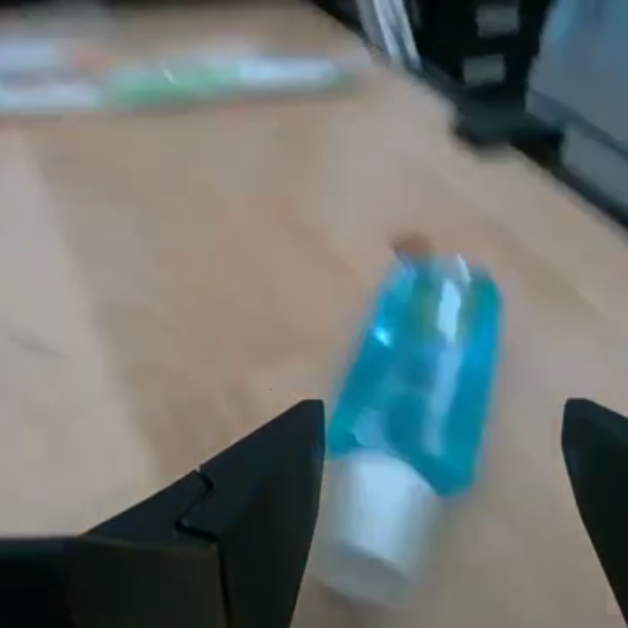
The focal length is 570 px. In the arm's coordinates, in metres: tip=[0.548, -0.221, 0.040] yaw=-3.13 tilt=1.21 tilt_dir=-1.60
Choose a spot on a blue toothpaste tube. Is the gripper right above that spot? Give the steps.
Blue toothpaste tube: pixel (412, 405)
Spot straight below the gripper: (434, 443)
Error right in the picture ≈ -0.005 m
Error up in the picture ≈ 0.008 m
Picture right, in the arm's axes = (cos(yaw), sin(yaw)) = (cos(-3.13), sin(-3.13)) = (-1.000, -0.012)
Picture up, in the arm's axes = (-sin(yaw), cos(yaw)) = (0.012, -1.000)
Move = error right × picture right + error up × picture up = -0.005 × (-1.000, -0.012) + 0.008 × (0.012, -1.000) = (0.005, -0.008) m
Target = tip + move = (0.548, -0.221) + (0.005, -0.008) = (0.553, -0.229) m
Distance to move = √(0.005² + (-0.008)²) = 0.009 m
Lined up (within 0.02 m)? 0.009 < 0.02, so yes
